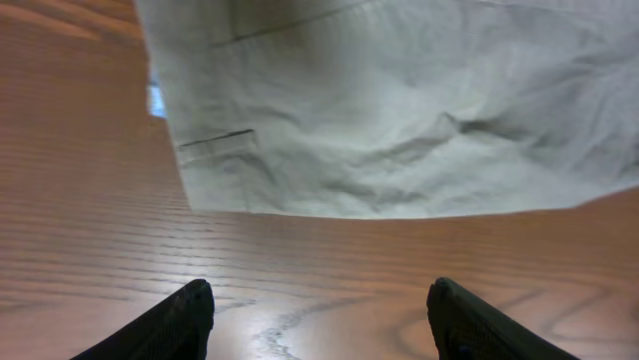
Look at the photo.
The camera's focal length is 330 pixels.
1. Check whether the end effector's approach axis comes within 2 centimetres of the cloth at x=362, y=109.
nope
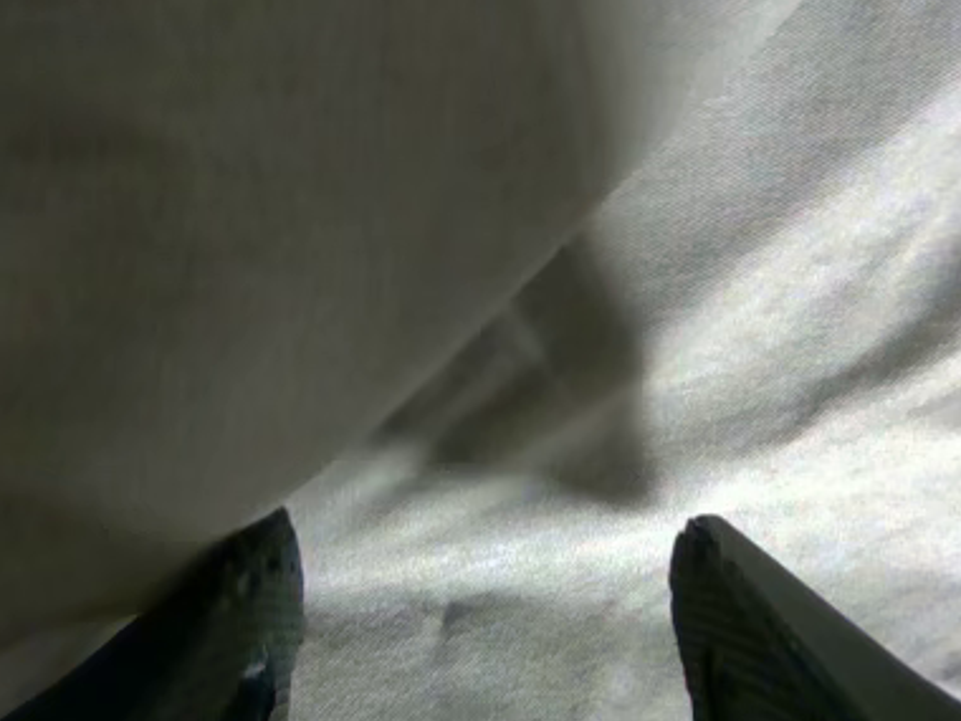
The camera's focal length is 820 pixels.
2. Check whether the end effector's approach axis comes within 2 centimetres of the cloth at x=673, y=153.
nope
